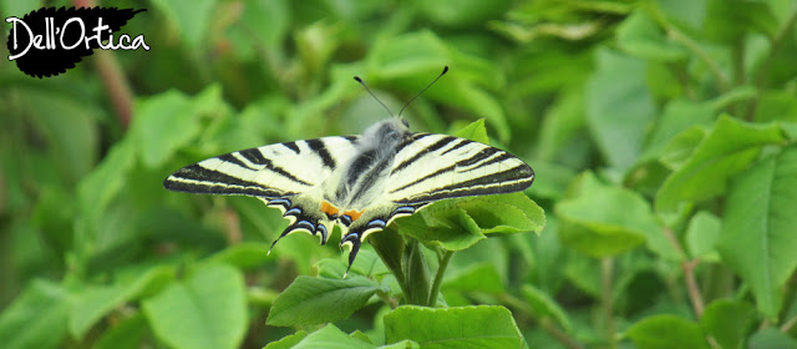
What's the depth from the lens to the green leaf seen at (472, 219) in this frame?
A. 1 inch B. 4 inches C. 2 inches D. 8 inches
D
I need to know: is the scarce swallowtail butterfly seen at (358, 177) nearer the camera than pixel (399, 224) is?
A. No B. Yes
A
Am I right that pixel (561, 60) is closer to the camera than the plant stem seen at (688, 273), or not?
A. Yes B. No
B
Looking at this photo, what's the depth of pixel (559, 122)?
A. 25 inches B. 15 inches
B
